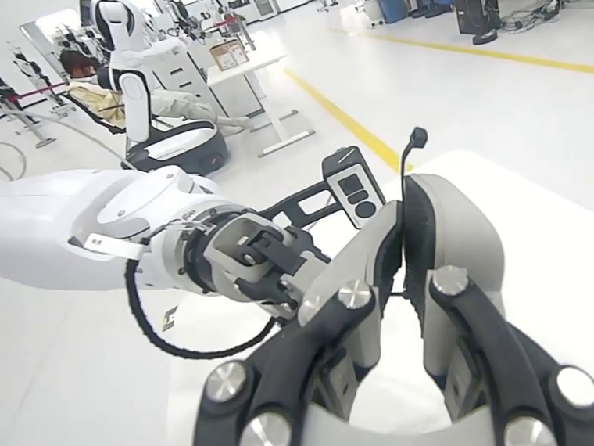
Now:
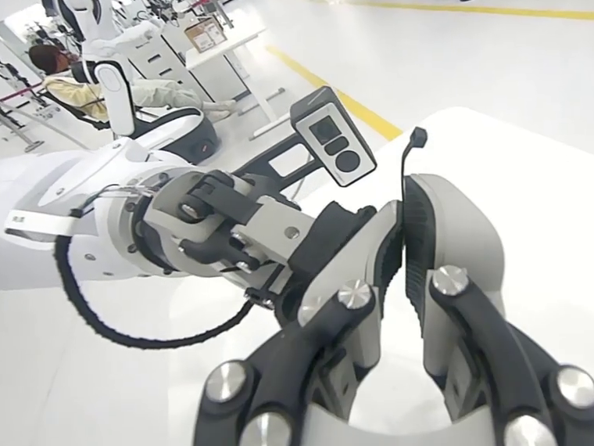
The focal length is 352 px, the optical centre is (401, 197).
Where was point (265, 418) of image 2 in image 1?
on the gripper
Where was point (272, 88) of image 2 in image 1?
[286, 108]
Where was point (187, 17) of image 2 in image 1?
[214, 37]
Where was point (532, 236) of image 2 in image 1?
[524, 280]
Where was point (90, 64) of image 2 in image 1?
[115, 72]
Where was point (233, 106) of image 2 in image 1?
[246, 122]
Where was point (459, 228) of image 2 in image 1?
moved
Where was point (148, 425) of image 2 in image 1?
[123, 436]
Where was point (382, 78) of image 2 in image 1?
[393, 109]
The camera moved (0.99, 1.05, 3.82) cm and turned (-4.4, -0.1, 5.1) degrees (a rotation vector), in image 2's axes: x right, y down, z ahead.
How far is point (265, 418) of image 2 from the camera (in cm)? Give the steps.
Match in image 1: it moves with the camera, so can't triangulate
Depth ≈ 5.9 cm
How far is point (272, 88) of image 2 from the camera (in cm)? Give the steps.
Match in image 1: (286, 108)
Lens distortion: small
Without the rotation = (286, 108) rotated by (4.4, 0.1, -5.1) degrees = (275, 90)
Disparity in x = 275 - 272 = 3 px, too small to triangulate
Depth ≈ 336.2 cm
